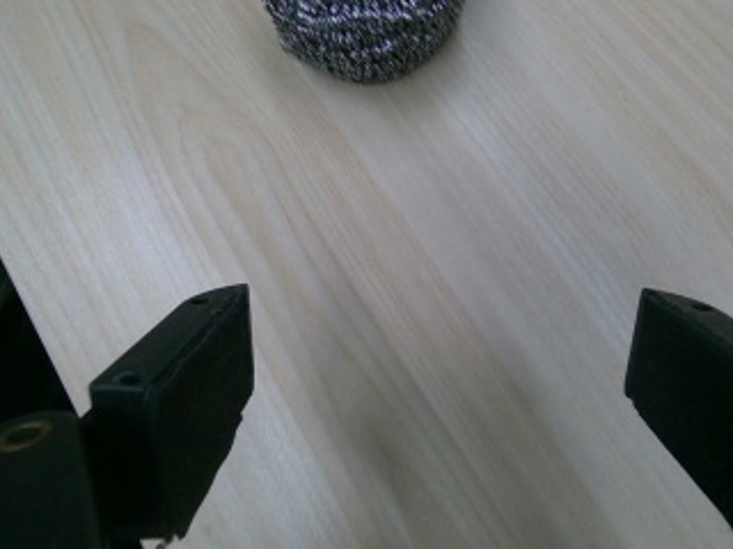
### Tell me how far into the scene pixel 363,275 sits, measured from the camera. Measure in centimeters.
14.2cm.

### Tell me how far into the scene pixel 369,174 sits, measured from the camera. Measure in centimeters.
14.7cm.

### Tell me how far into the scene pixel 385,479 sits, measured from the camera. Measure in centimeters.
13.1cm.

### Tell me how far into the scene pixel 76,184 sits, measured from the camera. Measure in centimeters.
15.4cm.

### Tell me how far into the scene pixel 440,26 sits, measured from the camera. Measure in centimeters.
13.4cm.

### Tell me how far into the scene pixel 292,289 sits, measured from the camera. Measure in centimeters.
14.3cm.

